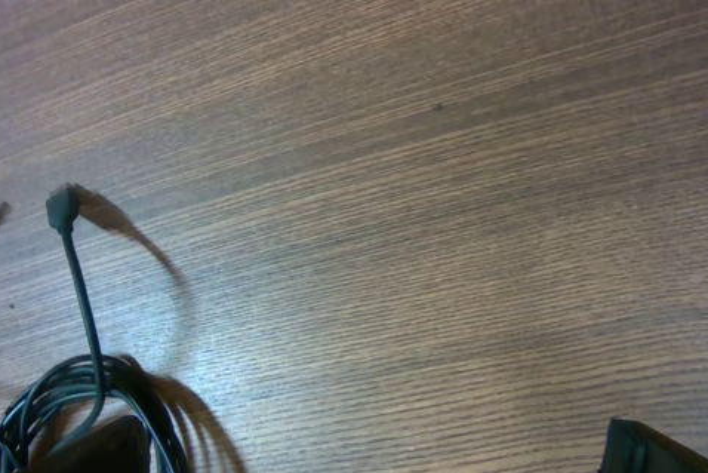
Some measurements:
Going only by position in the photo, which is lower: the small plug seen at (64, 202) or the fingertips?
the fingertips
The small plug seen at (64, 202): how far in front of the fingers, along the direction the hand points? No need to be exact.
7 inches
